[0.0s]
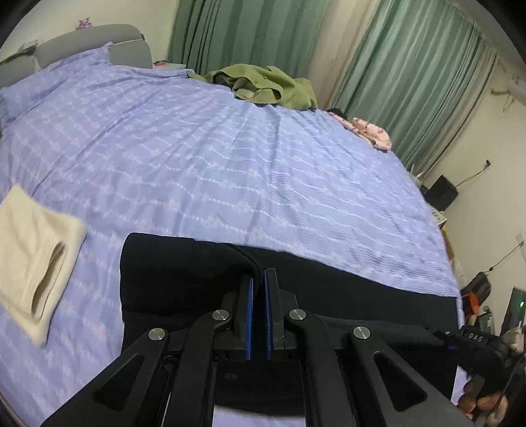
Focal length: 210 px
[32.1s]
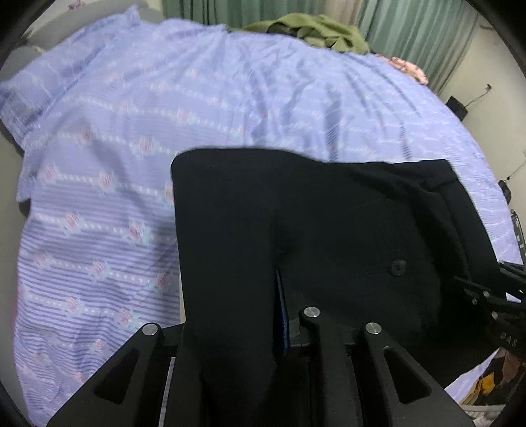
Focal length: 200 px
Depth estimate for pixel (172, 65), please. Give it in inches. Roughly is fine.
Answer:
9 inches.
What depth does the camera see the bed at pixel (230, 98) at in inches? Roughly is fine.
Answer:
10 inches.
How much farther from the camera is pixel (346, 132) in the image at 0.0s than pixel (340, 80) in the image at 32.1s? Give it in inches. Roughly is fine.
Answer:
24 inches.
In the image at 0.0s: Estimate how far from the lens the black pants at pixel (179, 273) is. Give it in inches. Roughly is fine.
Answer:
6 inches.
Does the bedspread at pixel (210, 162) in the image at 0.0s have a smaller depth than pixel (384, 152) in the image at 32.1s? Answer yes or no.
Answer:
No.
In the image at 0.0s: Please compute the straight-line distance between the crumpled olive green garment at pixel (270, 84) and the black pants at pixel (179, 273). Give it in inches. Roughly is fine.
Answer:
42 inches.
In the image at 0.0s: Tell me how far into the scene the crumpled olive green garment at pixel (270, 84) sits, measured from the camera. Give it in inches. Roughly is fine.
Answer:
37 inches.
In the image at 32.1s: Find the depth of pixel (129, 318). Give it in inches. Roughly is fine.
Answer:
6 inches.
